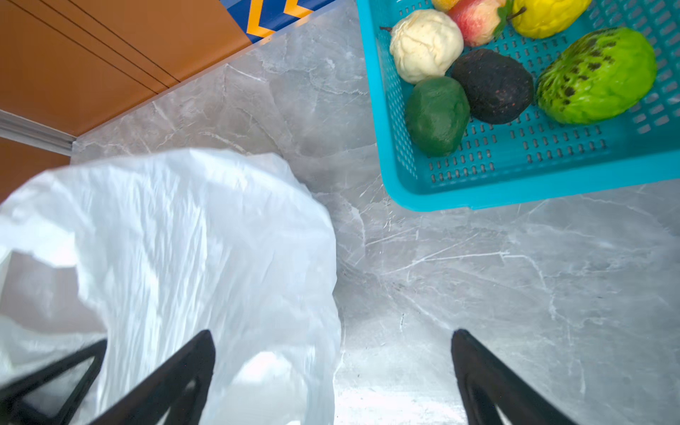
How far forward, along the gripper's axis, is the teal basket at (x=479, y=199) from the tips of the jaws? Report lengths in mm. 102
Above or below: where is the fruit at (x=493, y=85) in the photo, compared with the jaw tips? above
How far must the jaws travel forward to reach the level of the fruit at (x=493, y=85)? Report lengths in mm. 202
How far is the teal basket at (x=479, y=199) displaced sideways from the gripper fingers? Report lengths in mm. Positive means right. 114
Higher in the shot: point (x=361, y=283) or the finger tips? point (x=361, y=283)
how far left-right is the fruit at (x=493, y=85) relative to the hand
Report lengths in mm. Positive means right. 166
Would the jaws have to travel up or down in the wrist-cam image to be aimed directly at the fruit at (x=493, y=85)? up
